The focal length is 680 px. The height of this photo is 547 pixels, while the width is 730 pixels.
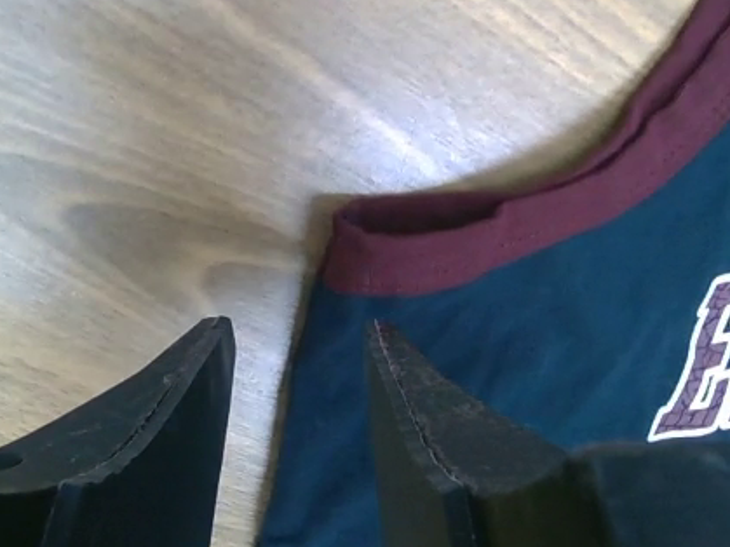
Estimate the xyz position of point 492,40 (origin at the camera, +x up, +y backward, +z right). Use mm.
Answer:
(57, -168, 31)

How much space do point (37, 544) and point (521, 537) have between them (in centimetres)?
3.6

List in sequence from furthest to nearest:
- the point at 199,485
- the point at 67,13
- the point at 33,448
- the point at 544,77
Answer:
the point at 544,77 → the point at 67,13 → the point at 199,485 → the point at 33,448

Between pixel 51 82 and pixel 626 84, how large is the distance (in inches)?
5.60

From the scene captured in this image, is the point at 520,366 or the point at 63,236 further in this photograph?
the point at 520,366

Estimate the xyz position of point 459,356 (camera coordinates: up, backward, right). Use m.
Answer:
(-0.023, -0.193, 0.026)

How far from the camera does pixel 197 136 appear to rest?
15.6cm

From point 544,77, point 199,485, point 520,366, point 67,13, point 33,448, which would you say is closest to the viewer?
point 33,448

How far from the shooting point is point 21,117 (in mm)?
144

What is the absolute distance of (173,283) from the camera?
0.545 ft

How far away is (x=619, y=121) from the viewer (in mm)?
184

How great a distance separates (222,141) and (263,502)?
0.103 metres

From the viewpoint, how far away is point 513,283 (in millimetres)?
190

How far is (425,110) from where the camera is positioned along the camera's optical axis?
0.554 ft

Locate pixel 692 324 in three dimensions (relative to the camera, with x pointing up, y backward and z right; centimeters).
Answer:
(-1.5, -21.1, 9.9)

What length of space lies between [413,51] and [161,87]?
60mm

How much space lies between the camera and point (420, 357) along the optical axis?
118 millimetres

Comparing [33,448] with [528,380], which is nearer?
[33,448]

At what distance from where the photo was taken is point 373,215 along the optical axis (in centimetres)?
17.4

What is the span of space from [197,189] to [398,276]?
5.5cm

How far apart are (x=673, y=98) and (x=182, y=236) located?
5.25 inches

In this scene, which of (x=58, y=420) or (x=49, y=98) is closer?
(x=58, y=420)

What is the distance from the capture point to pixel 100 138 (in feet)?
0.493
